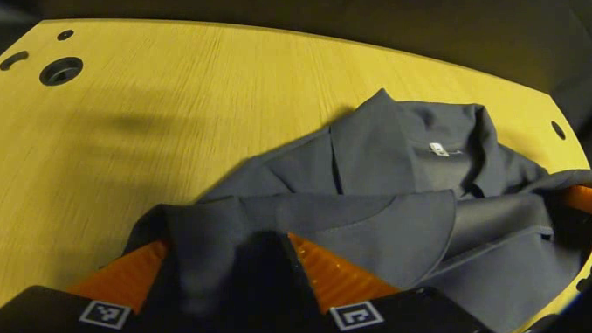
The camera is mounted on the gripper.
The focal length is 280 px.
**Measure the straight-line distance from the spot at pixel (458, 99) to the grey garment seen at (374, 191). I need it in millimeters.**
~238mm

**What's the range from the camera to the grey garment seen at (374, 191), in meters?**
~0.210m

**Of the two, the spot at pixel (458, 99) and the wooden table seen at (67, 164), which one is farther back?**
The spot at pixel (458, 99)

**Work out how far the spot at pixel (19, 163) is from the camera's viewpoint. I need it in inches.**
~5.7in

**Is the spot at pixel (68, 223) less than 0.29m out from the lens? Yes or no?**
Yes

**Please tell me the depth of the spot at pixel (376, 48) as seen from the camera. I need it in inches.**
~13.5in

